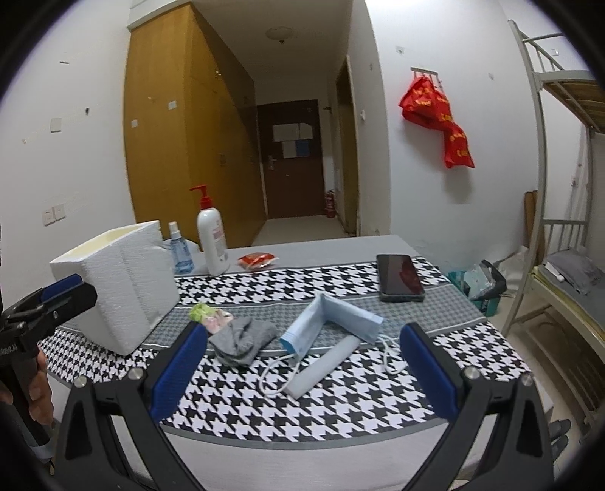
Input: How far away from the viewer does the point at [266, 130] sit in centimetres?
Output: approximately 349.0cm
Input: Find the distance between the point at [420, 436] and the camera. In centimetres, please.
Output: approximately 14.5cm
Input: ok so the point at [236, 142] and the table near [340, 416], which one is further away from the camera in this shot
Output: the point at [236, 142]
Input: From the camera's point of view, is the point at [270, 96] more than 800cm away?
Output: no
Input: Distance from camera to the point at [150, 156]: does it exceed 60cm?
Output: yes
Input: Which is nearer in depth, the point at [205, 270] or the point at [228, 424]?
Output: the point at [228, 424]
